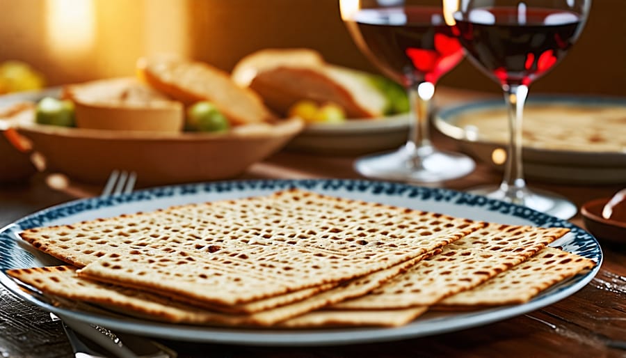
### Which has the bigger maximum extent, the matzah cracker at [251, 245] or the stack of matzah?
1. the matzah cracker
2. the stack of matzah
2. the stack of matzah

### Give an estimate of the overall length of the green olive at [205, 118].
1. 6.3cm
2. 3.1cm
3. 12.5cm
2. 3.1cm

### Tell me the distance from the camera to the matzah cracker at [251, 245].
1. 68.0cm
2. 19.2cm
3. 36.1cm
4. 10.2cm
1. 68.0cm

